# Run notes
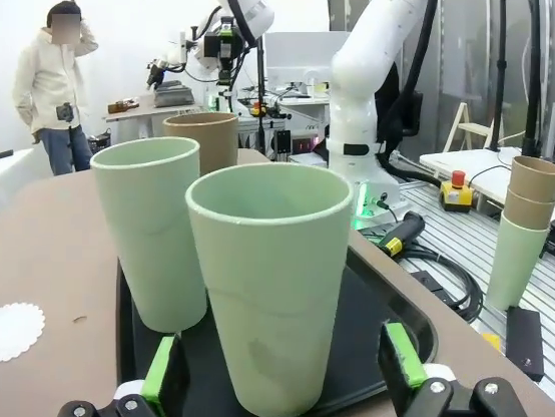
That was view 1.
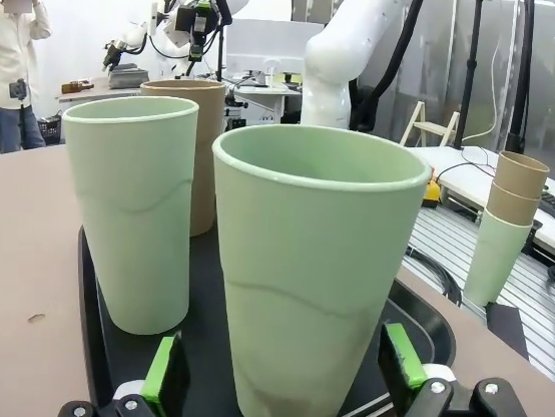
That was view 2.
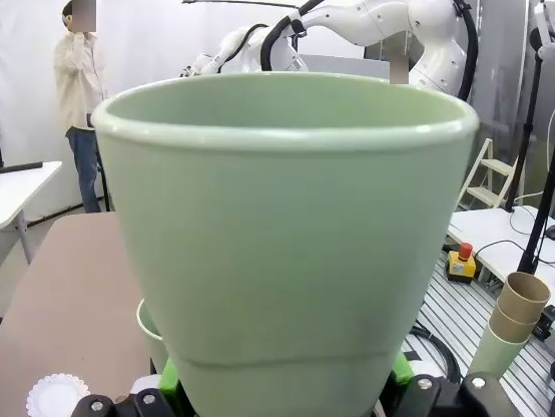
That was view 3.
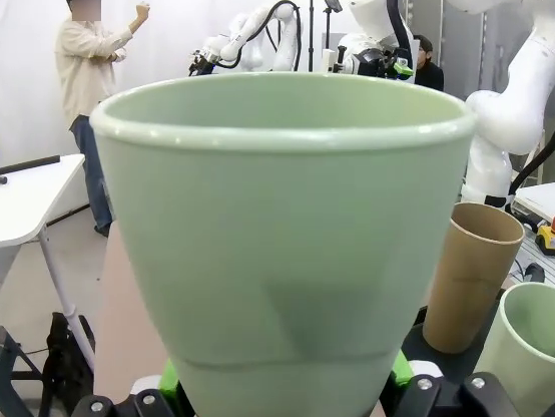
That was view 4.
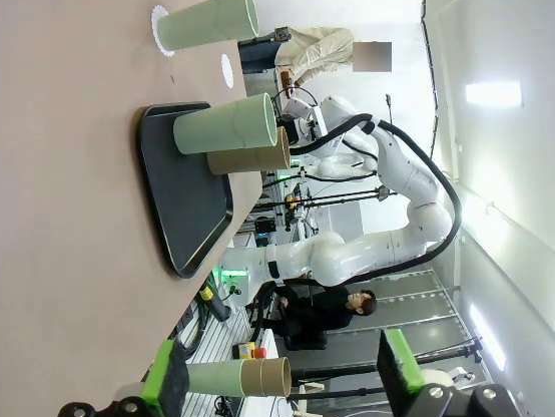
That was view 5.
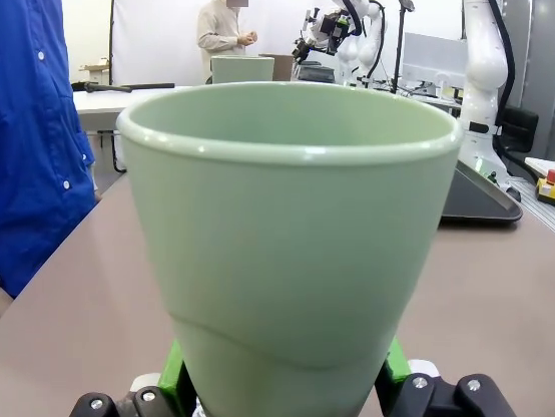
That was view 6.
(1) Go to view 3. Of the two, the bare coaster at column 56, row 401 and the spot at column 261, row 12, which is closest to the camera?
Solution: The bare coaster at column 56, row 401 is closer to the camera.
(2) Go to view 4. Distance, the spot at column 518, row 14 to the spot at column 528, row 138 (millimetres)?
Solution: Roughly 2733 millimetres in a straight line.
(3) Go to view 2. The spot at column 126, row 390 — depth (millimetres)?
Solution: Roughly 96 millimetres.
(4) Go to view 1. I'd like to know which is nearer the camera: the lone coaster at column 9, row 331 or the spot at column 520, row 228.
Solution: Closer: the lone coaster at column 9, row 331
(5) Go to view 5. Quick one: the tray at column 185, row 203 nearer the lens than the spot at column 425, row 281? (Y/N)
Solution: Y
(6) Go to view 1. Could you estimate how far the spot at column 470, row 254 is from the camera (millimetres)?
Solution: The camera is 677 millimetres from the spot at column 470, row 254.
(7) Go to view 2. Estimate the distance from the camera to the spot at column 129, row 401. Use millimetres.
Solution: About 90 millimetres from the camera.
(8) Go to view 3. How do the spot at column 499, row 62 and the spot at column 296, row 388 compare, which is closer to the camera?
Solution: The spot at column 296, row 388, by the look of it.
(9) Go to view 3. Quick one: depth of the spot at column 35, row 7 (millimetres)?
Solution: About 1928 millimetres.
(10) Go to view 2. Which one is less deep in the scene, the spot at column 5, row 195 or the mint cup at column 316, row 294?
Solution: Closer: the mint cup at column 316, row 294
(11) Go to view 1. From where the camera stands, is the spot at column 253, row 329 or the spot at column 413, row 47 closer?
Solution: It looks like the spot at column 253, row 329 is nearer.
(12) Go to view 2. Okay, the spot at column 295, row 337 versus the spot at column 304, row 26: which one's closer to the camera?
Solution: It's the spot at column 295, row 337.
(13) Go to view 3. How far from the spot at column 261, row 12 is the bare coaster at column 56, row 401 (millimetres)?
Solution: About 3159 millimetres.
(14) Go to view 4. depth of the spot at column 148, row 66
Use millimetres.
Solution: Depth: 2468 millimetres.
